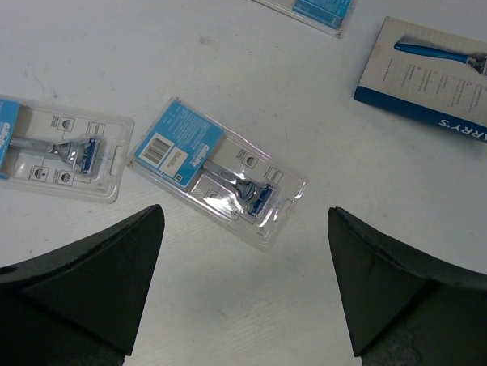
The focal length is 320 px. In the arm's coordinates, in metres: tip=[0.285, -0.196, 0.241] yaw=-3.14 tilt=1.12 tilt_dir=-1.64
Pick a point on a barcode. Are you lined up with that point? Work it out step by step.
Barcode: at (158, 146)
Where the gripper would land if it went straight down: (228, 234)
Gap right in the picture ≈ -0.081 m
Gap up in the picture ≈ 0.093 m
Picture right, in the arm's axes = (cos(yaw), sin(yaw)) = (cos(-3.14), sin(-3.14)) = (-1.000, -0.002)
Picture up, in the arm's axes = (-sin(yaw), cos(yaw)) = (0.002, -1.000)
Move = gap right * picture right + gap up * picture up = -0.081 * (-1.000, -0.002) + 0.093 * (0.002, -1.000) = (0.081, -0.093) m
Goal = tip + move = (0.285, -0.196) + (0.081, -0.093) = (0.366, -0.289) m
Length of the move = sqrt(0.081^2 + (-0.093)^2) = 0.123 m
Lined up (within 0.02 m)? 0.123 >= 0.02, so no
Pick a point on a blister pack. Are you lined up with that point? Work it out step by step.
Blister pack: at (191, 155)
Where the gripper would land if it went straight down: (228, 234)
Gap right in the picture ≈ -0.045 m
Gap up in the picture ≈ 0.085 m
Picture right, in the arm's axes = (cos(yaw), sin(yaw)) = (cos(-3.14), sin(-3.14)) = (-1.000, -0.002)
Picture up, in the arm's axes = (-sin(yaw), cos(yaw)) = (0.002, -1.000)
Move = gap right * picture right + gap up * picture up = -0.045 * (-1.000, -0.002) + 0.085 * (0.002, -1.000) = (0.045, -0.085) m
Goal = tip + move = (0.285, -0.196) + (0.045, -0.085) = (0.330, -0.281) m
Length of the move = sqrt(0.045^2 + (-0.085)^2) = 0.096 m
Lined up (within 0.02 m)? 0.096 >= 0.02, so no
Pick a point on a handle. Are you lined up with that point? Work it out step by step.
Handle: at (414, 49)
Where the gripper would land if it went straight down: (228, 234)
Gap right in the picture ≈ 0.238 m
Gap up in the picture ≈ 0.244 m
Picture right, in the arm's axes = (cos(yaw), sin(yaw)) = (cos(-3.14), sin(-3.14)) = (-1.000, -0.002)
Picture up, in the arm's axes = (-sin(yaw), cos(yaw)) = (0.002, -1.000)
Move = gap right * picture right + gap up * picture up = 0.238 * (-1.000, -0.002) + 0.244 * (0.002, -1.000) = (-0.238, -0.244) m
Goal = tip + move = (0.285, -0.196) + (-0.238, -0.244) = (0.047, -0.440) m
Length of the move = sqrt((-0.238)^2 + (-0.244)^2) = 0.341 m
Lined up (within 0.02 m)? 0.341 >= 0.02, so no
